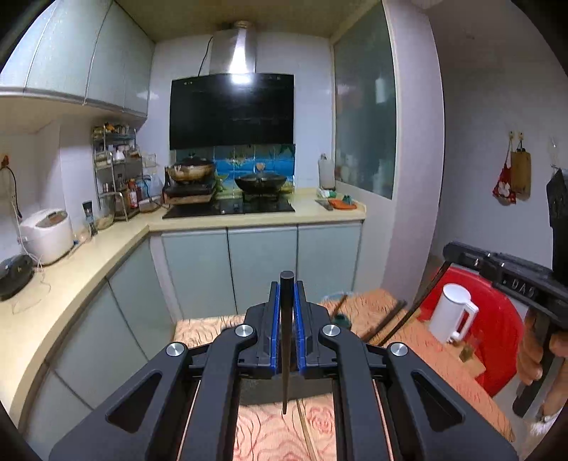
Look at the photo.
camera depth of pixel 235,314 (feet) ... 4.2
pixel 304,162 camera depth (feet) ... 5.2
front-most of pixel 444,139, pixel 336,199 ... pixel 444,139
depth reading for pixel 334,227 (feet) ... 3.9
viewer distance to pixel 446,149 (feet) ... 5.5
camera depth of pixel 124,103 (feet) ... 2.9
